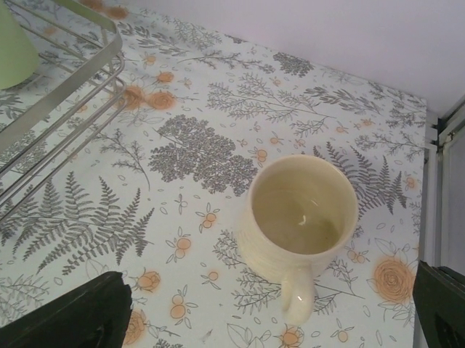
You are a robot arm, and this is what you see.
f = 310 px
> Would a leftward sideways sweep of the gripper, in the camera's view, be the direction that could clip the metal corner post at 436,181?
no
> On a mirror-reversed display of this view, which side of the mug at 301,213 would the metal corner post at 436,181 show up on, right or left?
left
